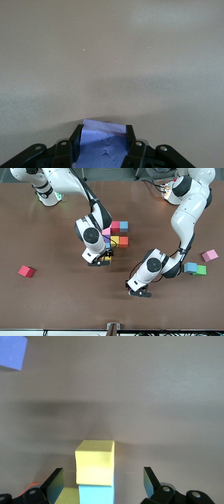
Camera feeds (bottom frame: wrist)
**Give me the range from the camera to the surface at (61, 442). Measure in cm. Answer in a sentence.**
The z-distance from the camera to the surface at (61, 442) is 28.2 cm.

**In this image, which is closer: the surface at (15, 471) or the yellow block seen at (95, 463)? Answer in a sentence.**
From the camera's viewpoint, the closer of the surface at (15, 471) and the yellow block seen at (95, 463) is the yellow block seen at (95, 463).

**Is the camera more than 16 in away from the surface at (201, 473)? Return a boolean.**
false

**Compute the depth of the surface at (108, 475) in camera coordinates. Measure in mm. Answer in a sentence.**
The z-distance from the camera to the surface at (108, 475) is 225 mm.

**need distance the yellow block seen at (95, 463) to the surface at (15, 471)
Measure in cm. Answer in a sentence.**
The yellow block seen at (95, 463) and the surface at (15, 471) are 21.1 cm apart.

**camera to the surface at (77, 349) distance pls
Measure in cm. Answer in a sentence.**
Looking through the camera, the surface at (77, 349) is about 24.8 cm away.

